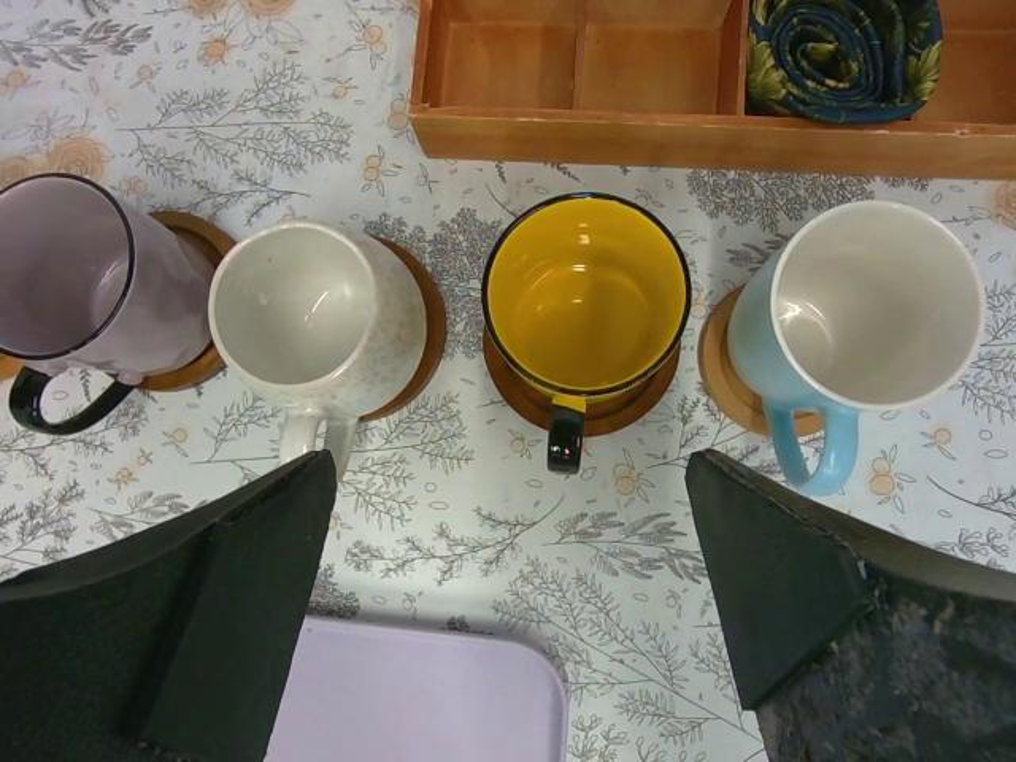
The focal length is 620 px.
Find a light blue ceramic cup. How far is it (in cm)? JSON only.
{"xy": [859, 321], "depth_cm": 30.9}
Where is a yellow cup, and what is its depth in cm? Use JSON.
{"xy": [588, 284], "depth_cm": 34.7}
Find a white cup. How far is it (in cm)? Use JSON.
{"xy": [315, 308], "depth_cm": 34.7}
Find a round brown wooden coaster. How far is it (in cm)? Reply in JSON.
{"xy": [738, 404], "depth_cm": 33.9}
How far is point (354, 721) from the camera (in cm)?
34.3
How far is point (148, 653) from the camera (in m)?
0.07
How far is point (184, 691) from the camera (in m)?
0.08
